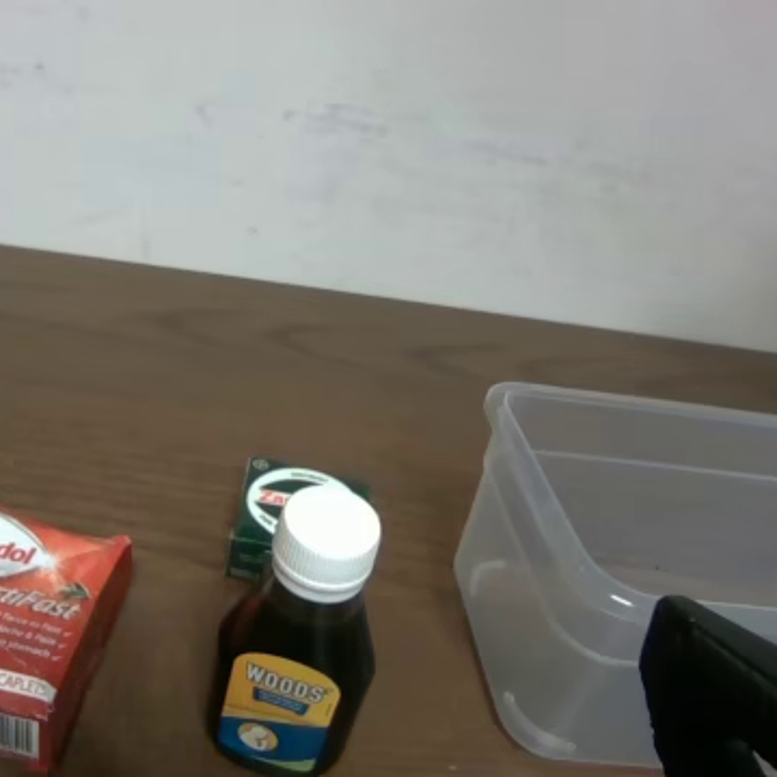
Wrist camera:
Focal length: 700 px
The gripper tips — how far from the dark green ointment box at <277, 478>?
Roughly 249 mm.

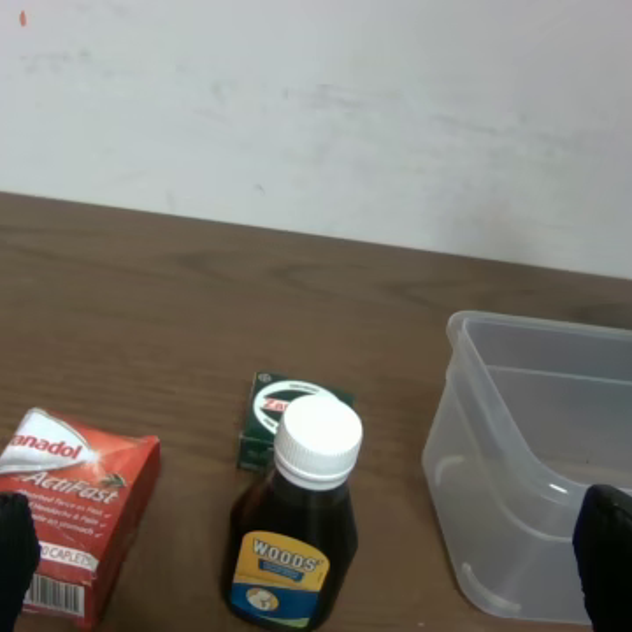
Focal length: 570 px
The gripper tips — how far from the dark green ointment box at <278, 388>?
Roughly 249 mm.

